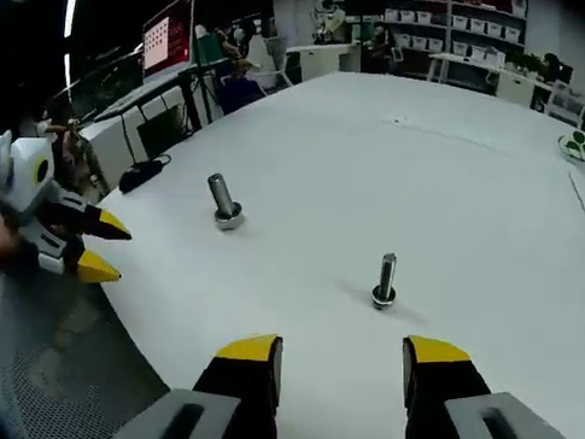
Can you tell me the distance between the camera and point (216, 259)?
0.278m

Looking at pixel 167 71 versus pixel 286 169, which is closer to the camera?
pixel 286 169

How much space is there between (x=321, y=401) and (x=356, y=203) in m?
0.229

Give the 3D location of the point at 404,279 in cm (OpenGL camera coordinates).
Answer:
(10.3, -5.6, -21.4)

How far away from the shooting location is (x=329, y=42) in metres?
4.137

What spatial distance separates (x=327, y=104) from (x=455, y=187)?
46.2 cm

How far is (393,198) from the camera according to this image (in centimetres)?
30.4

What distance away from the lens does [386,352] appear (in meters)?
0.167

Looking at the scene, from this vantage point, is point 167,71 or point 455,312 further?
point 167,71

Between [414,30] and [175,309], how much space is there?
20.313 feet

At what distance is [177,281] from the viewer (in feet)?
0.866

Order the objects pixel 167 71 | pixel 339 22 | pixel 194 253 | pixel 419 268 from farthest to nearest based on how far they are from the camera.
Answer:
pixel 339 22
pixel 167 71
pixel 194 253
pixel 419 268

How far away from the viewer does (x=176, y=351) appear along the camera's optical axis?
0.652ft

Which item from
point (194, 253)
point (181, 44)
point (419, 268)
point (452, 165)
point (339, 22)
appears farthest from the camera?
point (339, 22)

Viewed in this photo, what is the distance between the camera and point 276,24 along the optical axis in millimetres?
4659

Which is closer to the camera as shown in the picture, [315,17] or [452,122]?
[452,122]

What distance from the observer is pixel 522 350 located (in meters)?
0.125

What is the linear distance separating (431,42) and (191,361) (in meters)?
6.114

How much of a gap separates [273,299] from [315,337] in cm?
5.5

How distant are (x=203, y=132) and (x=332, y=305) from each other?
24.20 inches

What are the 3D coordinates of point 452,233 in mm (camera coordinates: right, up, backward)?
(177, -15, -241)

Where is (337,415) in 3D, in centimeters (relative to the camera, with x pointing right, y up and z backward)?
(2.6, -14.0, -13.9)

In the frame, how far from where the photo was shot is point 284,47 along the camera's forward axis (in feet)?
7.711
